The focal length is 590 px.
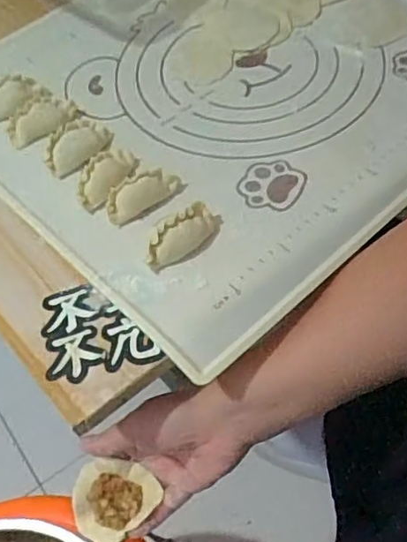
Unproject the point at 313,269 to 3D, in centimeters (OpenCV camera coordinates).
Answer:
(7.6, -0.1, 40.5)

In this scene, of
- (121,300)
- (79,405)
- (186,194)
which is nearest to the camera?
(79,405)

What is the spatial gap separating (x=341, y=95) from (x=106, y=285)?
255mm

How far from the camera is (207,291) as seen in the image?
39.9 centimetres

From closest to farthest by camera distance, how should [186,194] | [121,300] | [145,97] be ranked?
1. [121,300]
2. [186,194]
3. [145,97]

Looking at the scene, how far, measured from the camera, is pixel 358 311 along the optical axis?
38.6 cm

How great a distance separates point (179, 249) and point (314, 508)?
549 mm

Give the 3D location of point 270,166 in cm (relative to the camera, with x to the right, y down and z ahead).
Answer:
(5.2, -7.9, 45.9)

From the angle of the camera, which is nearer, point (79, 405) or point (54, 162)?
point (79, 405)

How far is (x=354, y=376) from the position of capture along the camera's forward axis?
1.266 ft

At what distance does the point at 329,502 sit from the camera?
80.4cm

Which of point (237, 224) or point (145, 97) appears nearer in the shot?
point (237, 224)

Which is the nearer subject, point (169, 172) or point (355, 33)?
point (169, 172)

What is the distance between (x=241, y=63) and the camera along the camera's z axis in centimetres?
54.0

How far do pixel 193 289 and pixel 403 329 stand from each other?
0.464 ft

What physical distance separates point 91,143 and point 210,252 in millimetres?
148

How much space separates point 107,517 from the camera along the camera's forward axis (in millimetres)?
423

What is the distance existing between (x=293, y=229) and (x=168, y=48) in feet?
0.798

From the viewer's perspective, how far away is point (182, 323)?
0.390m

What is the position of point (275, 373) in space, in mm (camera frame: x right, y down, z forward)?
(48, 69, 392)

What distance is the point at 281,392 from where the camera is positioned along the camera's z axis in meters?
0.391

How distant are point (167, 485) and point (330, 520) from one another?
454mm

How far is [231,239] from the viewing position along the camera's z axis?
423mm
